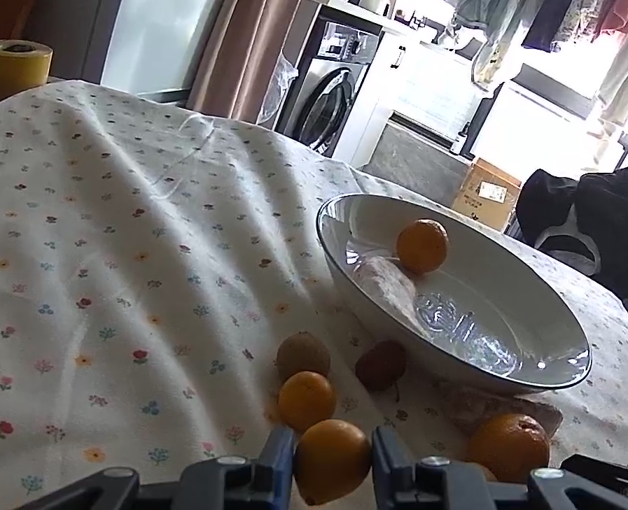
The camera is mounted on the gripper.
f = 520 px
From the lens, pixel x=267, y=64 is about 130.5cm away.
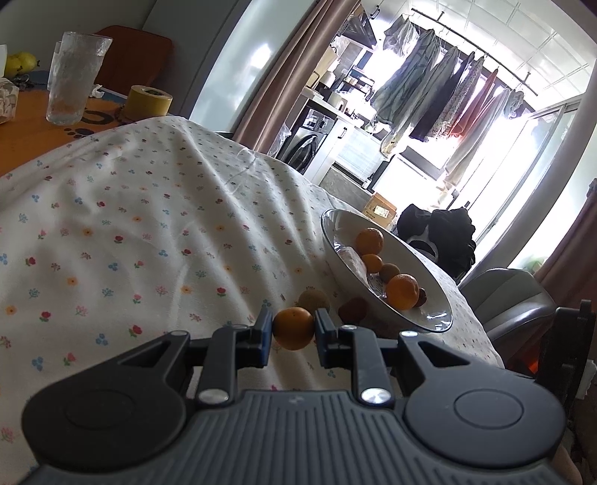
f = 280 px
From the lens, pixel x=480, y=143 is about 161.1cm away.
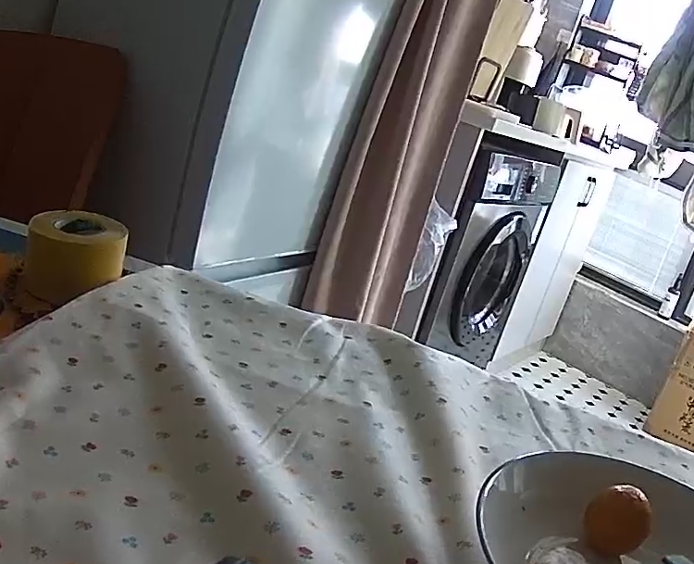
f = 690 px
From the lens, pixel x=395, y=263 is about 140.4cm away.
